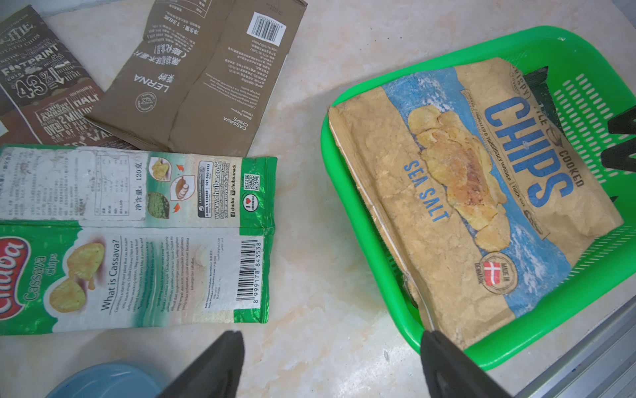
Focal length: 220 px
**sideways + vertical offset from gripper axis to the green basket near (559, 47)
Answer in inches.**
Right: 12 inches, up: 5 inches.

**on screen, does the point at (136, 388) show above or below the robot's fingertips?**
Below.

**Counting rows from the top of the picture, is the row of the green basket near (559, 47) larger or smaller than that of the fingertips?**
Smaller.

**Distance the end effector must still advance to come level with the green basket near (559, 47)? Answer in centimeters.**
About 27 centimeters.

